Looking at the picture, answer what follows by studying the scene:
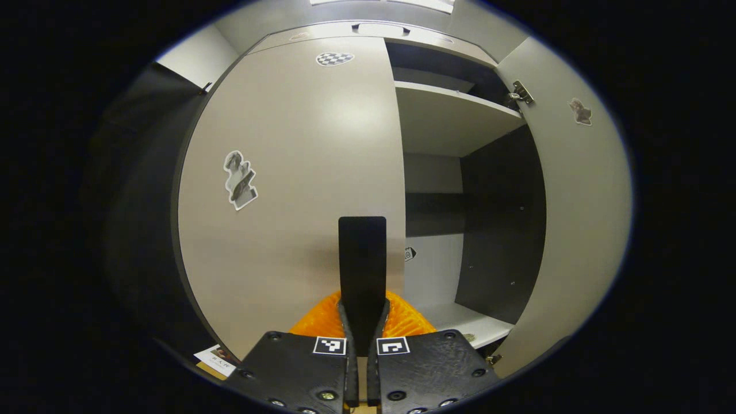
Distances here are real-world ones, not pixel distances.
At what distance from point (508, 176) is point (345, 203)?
1.031 feet

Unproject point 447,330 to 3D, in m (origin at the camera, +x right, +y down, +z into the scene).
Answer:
(0.038, 0.065, 0.063)

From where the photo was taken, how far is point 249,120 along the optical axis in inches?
5.27

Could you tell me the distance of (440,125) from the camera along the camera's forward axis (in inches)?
10.46

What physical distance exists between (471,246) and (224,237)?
1.601 ft

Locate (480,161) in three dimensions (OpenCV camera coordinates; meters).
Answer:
(0.261, -0.126, 0.349)

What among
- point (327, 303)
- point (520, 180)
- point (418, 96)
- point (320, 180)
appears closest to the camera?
point (327, 303)

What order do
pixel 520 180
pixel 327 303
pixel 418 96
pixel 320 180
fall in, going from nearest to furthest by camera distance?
pixel 327 303 → pixel 320 180 → pixel 418 96 → pixel 520 180

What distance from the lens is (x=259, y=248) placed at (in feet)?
0.432

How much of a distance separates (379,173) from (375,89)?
0.331 ft

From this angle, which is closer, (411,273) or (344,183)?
(344,183)

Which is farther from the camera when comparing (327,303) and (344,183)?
(344,183)

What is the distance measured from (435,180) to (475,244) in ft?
0.695

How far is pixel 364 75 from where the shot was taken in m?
0.143

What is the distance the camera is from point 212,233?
128mm

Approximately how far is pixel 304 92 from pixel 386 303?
21.9 centimetres

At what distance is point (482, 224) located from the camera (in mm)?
361

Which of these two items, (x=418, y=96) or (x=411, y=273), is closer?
(x=418, y=96)

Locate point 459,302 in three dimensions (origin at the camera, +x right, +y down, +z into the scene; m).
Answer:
(0.267, 0.301, 0.417)

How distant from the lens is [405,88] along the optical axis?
17.3cm

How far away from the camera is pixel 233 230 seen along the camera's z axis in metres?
0.130

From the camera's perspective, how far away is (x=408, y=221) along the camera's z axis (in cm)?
46.1

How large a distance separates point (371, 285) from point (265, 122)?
0.586ft
